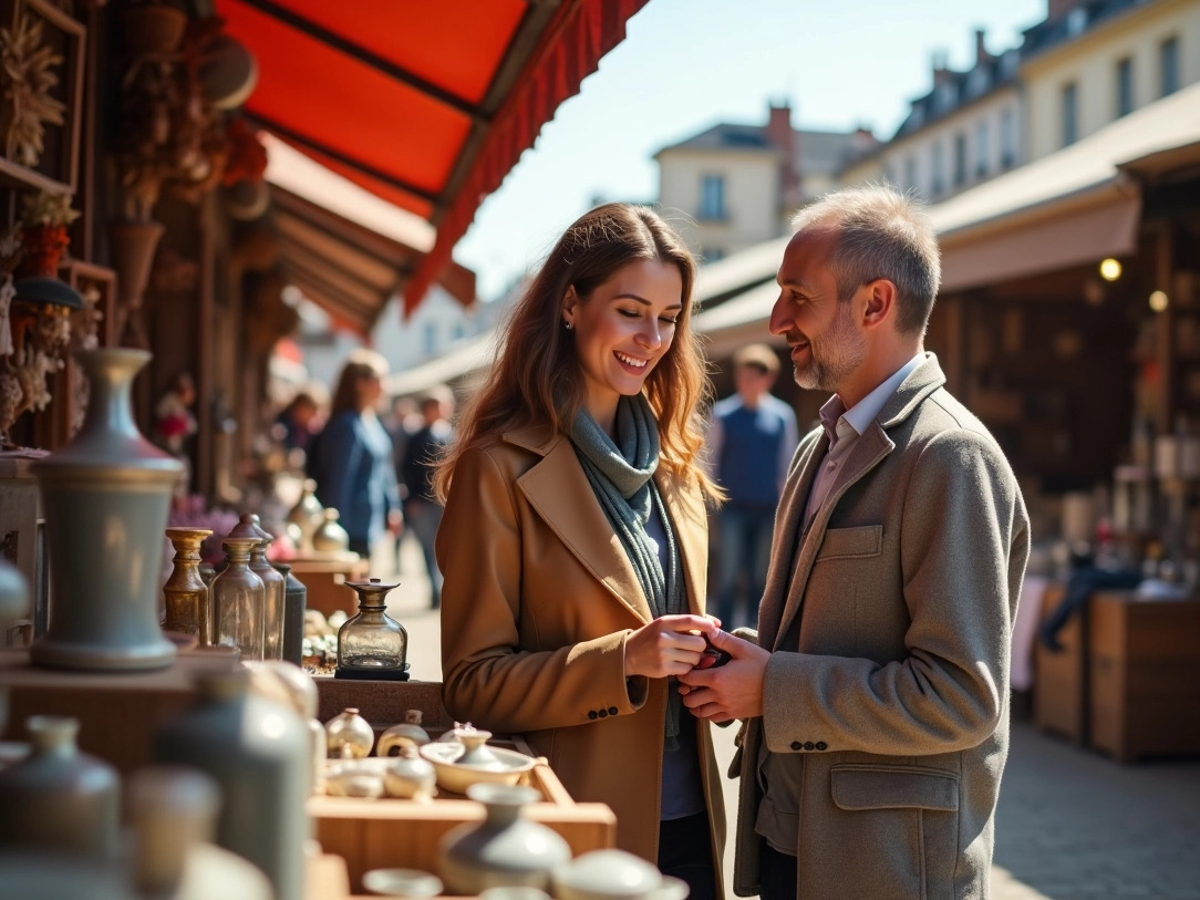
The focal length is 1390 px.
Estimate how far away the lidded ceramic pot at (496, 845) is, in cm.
142.1
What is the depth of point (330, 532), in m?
4.980
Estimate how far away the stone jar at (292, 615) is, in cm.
293.0
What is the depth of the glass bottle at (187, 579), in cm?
251.4
